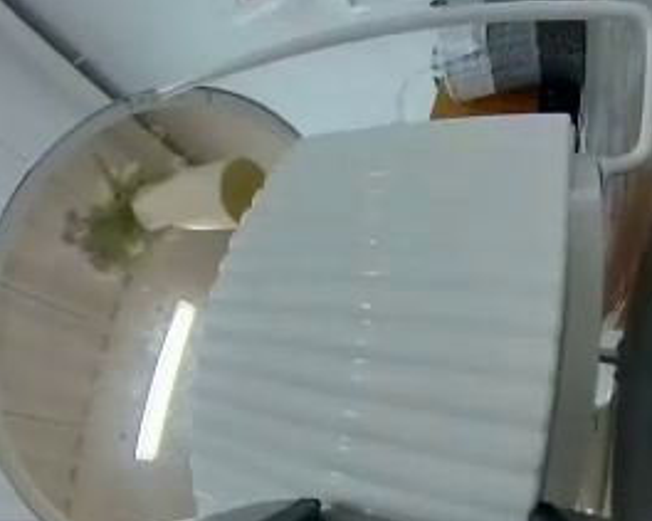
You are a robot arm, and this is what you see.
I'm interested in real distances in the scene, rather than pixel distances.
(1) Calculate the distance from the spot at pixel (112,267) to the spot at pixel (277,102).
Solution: A straight line from the spot at pixel (112,267) to the spot at pixel (277,102) would be 1.91m long.
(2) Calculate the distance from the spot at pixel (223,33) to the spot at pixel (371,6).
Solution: A straight line from the spot at pixel (223,33) to the spot at pixel (371,6) would be 1.03m long.
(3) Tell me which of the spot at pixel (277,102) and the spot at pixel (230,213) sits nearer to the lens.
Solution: Between the spot at pixel (277,102) and the spot at pixel (230,213), the one more in the foreground is the spot at pixel (230,213).
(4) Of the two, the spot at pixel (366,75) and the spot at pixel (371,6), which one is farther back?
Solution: When the spot at pixel (366,75) and the spot at pixel (371,6) are compared by camera distance, the farther is the spot at pixel (366,75).
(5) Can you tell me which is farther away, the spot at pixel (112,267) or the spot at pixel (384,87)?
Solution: Of the spot at pixel (112,267) and the spot at pixel (384,87), the one farther from the camera is the spot at pixel (384,87).
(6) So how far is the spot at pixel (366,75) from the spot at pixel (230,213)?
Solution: The Euclidean distance from the spot at pixel (366,75) to the spot at pixel (230,213) measures 1.68m.
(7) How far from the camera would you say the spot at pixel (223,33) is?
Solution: From the viewpoint of this photo, the spot at pixel (223,33) is 1.92m away.
